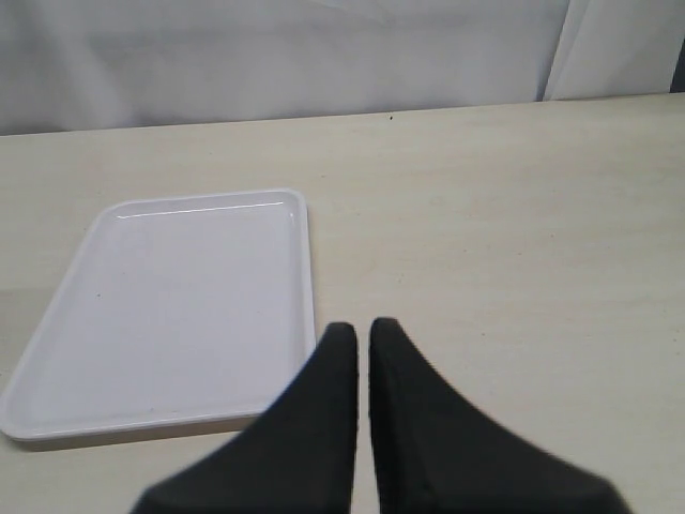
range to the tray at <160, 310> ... 403 millimeters
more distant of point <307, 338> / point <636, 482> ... Point <307, 338>
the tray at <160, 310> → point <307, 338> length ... 122 millimeters
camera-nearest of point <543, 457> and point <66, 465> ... Point <543, 457>
